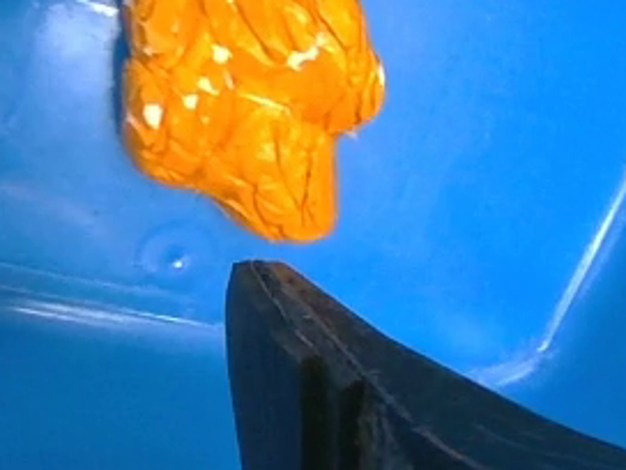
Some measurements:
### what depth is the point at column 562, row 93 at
28.3 cm

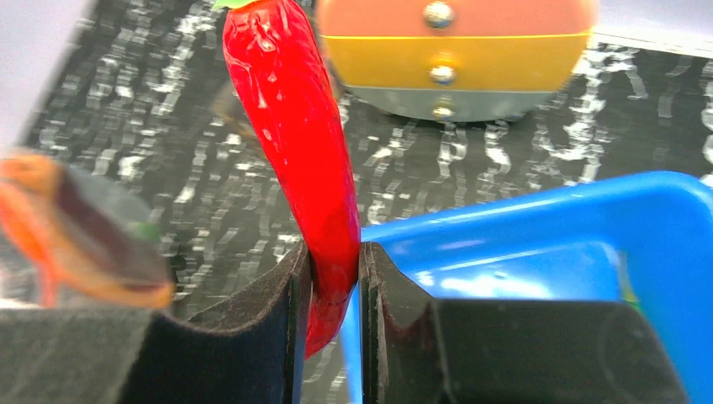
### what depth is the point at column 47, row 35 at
66.1 cm

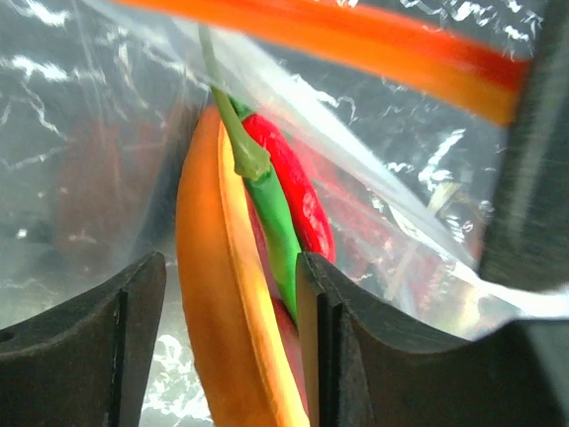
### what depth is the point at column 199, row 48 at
30.1 cm

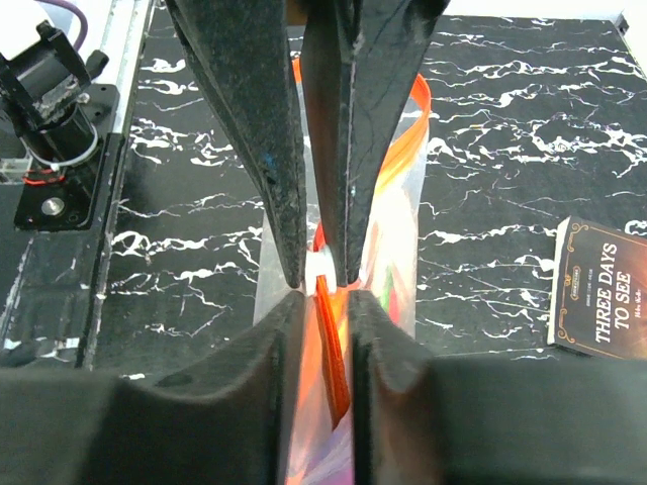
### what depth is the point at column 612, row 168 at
52.4 cm

